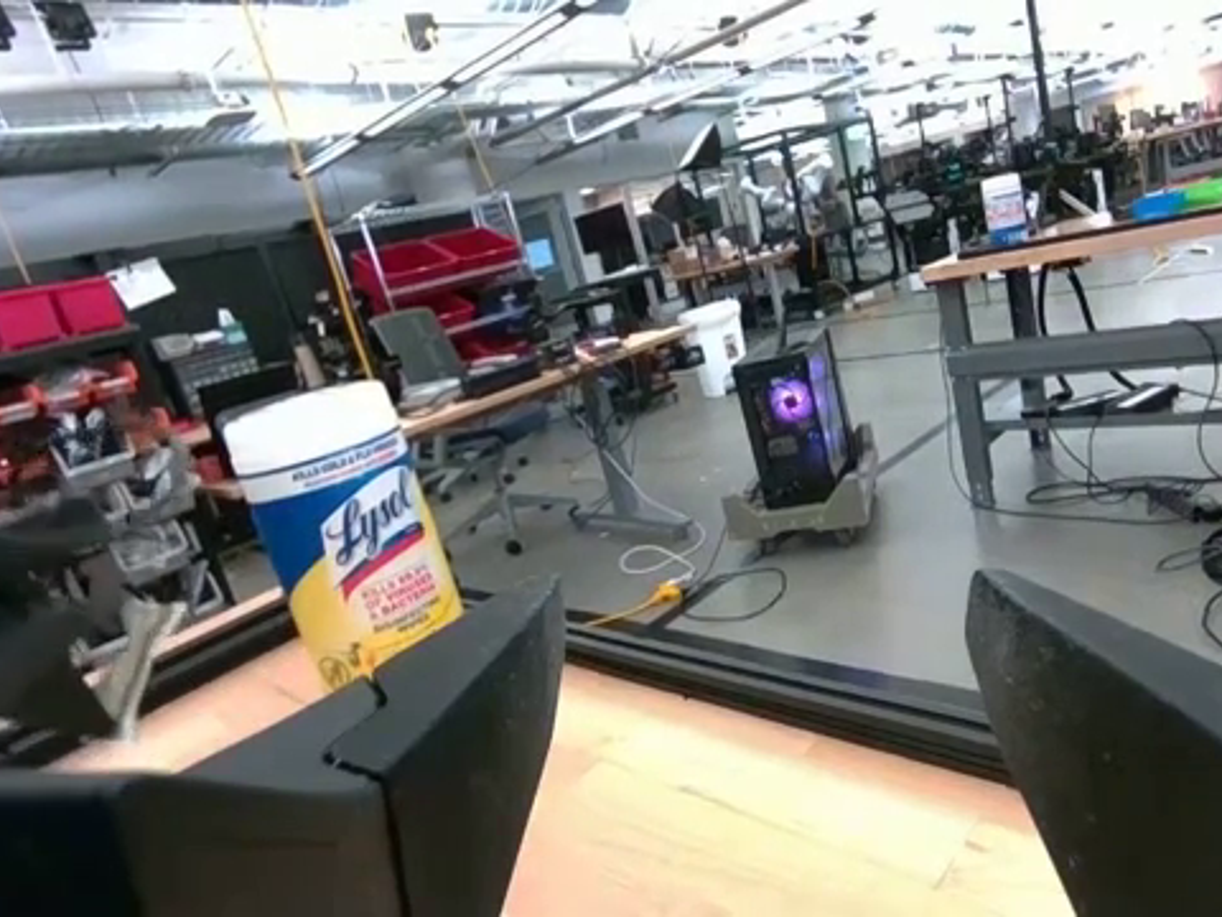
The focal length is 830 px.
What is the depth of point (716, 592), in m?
2.512
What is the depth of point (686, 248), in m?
4.616
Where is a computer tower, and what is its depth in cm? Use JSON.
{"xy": [790, 390], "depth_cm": 250.7}
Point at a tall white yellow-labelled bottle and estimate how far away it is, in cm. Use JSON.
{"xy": [319, 454], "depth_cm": 50.3}
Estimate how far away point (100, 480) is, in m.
1.916
